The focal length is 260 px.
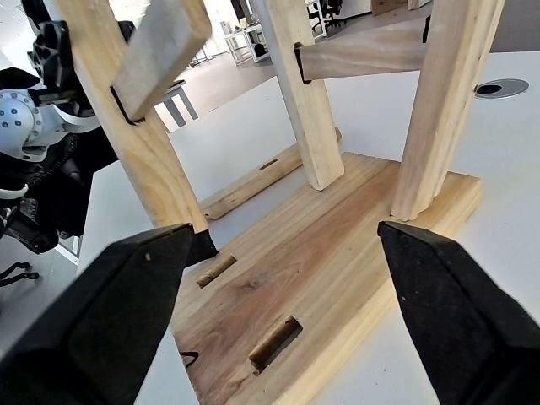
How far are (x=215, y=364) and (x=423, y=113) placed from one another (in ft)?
0.614

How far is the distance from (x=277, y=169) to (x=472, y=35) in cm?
25.0

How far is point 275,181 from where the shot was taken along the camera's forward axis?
34.7cm

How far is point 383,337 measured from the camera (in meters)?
0.159

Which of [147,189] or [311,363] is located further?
[147,189]

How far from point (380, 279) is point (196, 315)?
5.28 inches

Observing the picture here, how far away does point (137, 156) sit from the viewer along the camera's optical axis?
0.194 metres

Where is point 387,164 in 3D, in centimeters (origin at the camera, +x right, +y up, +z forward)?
(10.6, 4.8, 24.3)

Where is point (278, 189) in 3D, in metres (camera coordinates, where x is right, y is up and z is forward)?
(0.003, 0.033, 0.331)

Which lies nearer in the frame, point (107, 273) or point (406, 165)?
point (107, 273)

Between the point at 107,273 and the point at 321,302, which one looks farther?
the point at 321,302

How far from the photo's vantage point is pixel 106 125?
181mm

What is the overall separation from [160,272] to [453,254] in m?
0.081

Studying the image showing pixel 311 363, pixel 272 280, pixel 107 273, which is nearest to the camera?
pixel 107 273

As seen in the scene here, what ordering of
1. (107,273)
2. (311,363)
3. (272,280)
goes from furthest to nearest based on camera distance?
(272,280), (311,363), (107,273)

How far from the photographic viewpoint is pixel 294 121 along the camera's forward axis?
0.220m

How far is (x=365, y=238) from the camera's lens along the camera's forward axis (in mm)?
188

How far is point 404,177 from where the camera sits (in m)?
0.167

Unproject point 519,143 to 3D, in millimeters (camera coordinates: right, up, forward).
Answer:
(224, 66, 233)

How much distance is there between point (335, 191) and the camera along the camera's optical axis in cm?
24.2

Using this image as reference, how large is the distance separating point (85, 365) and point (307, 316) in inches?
5.00

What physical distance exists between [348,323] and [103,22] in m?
0.247

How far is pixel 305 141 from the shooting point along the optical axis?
0.736 feet
